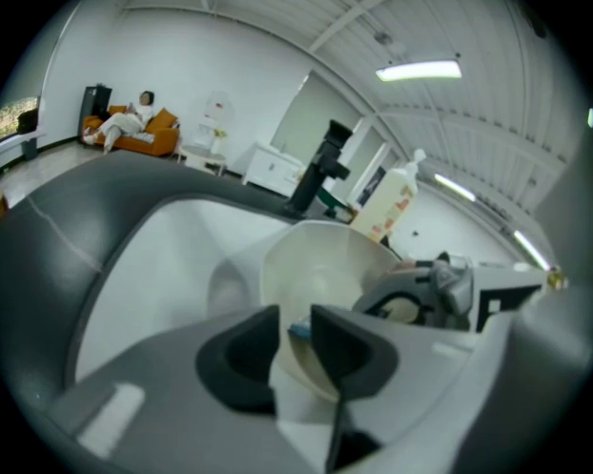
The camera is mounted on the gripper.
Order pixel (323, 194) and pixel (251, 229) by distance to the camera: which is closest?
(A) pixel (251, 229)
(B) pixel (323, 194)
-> (A) pixel (251, 229)
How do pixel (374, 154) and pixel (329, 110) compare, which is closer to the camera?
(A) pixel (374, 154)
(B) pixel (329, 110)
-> (B) pixel (329, 110)
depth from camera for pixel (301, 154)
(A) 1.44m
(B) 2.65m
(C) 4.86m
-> (B) 2.65m
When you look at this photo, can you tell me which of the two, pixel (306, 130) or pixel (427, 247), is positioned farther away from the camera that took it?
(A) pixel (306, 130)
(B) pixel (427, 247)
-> (B) pixel (427, 247)
